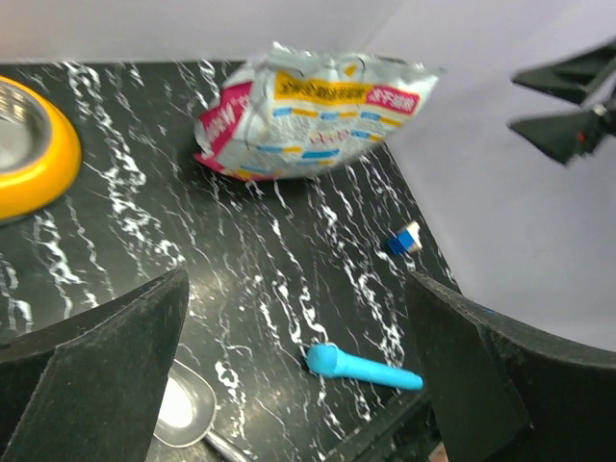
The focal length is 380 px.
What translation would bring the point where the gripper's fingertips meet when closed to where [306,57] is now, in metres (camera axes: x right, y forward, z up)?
(0.008, 0.260, 0.211)

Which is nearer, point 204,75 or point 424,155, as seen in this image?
point 204,75

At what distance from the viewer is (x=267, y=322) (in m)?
0.59

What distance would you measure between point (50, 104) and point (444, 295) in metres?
0.59

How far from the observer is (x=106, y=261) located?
0.50 m

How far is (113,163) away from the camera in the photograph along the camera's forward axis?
0.55m

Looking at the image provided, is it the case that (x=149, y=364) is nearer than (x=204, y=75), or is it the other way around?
(x=149, y=364)

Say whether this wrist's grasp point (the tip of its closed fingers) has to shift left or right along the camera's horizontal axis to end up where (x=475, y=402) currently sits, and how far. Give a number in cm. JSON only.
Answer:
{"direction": "right", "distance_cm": 4.4}

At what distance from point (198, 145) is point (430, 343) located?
58.4 centimetres

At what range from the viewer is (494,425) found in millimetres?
82

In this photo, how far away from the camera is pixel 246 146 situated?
50.5 centimetres

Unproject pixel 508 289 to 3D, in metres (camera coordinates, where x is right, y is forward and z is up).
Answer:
(0.441, 0.795, -0.117)

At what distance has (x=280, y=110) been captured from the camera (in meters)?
0.47

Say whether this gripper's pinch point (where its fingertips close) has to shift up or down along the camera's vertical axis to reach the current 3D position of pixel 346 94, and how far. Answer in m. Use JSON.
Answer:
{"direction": "up", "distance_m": 0.203}

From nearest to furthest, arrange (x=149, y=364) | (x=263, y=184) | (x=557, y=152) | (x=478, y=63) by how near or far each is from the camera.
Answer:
(x=149, y=364), (x=557, y=152), (x=263, y=184), (x=478, y=63)

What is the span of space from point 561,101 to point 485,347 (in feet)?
2.41

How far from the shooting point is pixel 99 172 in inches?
21.05

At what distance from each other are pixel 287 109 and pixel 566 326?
68.5cm

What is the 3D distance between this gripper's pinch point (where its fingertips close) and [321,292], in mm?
520

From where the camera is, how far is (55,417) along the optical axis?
6.8 centimetres

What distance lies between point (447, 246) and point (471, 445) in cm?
83.3

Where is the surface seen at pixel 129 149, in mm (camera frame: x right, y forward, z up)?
(-260, 569, 128)

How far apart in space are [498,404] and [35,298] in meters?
0.52

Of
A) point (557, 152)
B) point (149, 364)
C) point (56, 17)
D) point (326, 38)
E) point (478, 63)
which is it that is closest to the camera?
point (149, 364)

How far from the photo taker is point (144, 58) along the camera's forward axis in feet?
2.07

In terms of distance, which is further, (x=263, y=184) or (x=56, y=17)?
(x=263, y=184)

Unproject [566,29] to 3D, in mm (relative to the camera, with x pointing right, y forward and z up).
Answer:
(439, 616, 339)
